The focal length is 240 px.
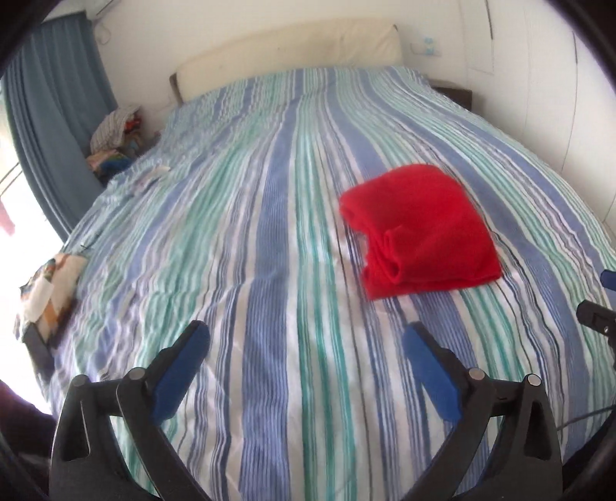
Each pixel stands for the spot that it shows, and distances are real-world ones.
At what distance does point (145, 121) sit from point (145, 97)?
0.804ft

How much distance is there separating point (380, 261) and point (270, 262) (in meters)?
0.155

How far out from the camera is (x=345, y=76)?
3.563 feet

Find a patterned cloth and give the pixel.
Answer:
(47,293)

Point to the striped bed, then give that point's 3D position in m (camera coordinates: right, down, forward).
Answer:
[269, 231], at (-0.057, -0.040, 0.384)

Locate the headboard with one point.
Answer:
(288, 47)

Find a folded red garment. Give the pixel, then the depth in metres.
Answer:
(423, 227), 0.268 metres

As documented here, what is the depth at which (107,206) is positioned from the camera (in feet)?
2.406

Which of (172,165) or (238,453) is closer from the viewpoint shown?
(238,453)

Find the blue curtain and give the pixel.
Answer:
(51, 95)

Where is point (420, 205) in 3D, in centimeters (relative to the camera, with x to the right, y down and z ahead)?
(16.4, -7.1, 30.3)

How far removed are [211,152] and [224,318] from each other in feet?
2.239

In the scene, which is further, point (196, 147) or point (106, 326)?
point (196, 147)

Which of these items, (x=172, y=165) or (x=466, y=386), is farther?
(x=172, y=165)

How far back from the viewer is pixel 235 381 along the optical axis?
9.01 inches

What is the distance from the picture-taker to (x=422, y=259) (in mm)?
237

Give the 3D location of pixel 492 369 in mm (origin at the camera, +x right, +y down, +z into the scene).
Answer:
(201, 121, 173)

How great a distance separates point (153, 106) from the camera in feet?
4.830

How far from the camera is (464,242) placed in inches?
9.61

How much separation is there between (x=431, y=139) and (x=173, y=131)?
1.489 m

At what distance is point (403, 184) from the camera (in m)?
0.343

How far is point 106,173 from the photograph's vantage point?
52.63 inches
